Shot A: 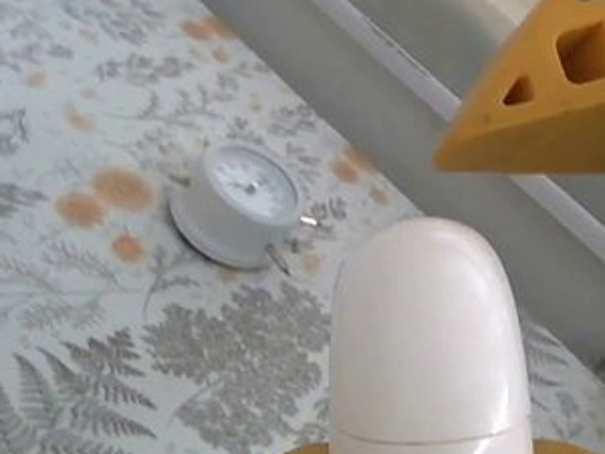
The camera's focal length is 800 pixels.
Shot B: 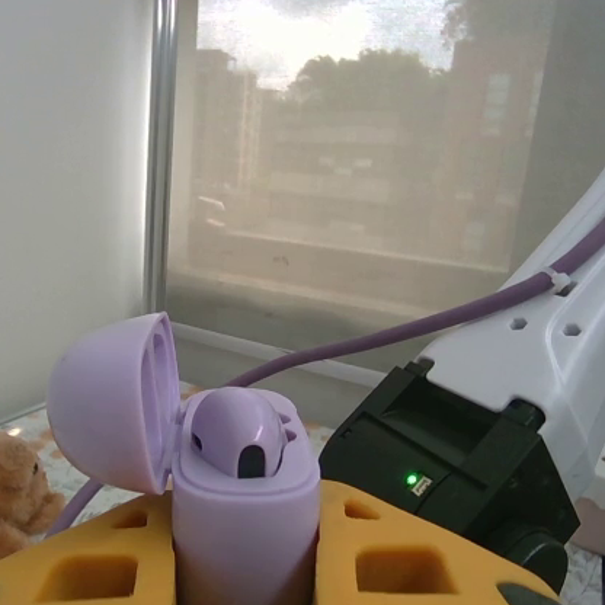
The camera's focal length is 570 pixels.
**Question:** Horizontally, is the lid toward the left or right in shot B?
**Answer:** Left

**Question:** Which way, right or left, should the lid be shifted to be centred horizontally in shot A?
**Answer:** Left

